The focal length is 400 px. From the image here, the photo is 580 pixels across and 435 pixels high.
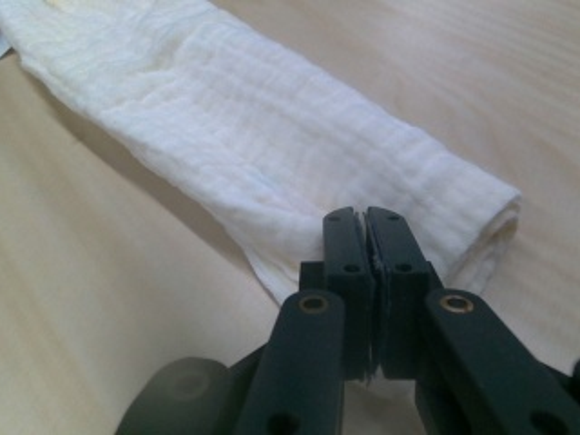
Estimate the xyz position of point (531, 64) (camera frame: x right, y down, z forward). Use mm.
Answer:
(93, -59, 143)

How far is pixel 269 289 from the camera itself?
0.324 ft

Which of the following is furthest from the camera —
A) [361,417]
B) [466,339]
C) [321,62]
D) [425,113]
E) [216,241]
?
[321,62]

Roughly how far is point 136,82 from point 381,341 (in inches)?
5.98

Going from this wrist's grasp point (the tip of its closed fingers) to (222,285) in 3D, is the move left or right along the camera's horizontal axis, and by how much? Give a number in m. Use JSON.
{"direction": "left", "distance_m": 0.037}

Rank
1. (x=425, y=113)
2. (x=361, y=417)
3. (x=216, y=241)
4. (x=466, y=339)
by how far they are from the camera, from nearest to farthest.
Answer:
(x=466, y=339), (x=361, y=417), (x=216, y=241), (x=425, y=113)

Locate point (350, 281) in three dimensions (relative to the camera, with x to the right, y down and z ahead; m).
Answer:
(0.012, 0.012, 0.074)

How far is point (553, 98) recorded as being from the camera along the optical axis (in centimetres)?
13.3

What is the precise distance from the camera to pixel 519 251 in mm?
99

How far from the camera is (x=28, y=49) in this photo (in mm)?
203

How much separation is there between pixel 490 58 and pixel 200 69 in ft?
0.388

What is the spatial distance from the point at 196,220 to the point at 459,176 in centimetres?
7.9

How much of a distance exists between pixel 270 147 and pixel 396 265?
0.225 feet

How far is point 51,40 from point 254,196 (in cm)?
16.3

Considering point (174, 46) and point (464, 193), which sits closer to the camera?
point (464, 193)

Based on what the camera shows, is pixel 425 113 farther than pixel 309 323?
Yes

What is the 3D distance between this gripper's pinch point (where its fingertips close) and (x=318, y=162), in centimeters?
2.6

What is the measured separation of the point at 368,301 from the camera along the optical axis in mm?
75

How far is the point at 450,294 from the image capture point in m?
0.069

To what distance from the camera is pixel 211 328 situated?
0.100 m

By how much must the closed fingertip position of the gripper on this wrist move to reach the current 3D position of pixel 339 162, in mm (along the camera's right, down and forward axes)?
(-4, -22, 3)

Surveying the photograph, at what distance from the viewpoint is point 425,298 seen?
2.74 inches

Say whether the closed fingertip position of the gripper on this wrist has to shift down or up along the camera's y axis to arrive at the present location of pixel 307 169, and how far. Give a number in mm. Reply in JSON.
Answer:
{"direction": "up", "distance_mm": 21}

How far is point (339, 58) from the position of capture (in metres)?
0.165

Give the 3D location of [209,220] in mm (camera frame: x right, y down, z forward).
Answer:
(-25, 1, 126)

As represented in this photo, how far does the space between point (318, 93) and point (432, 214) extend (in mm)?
59

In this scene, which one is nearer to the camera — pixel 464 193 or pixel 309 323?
pixel 309 323
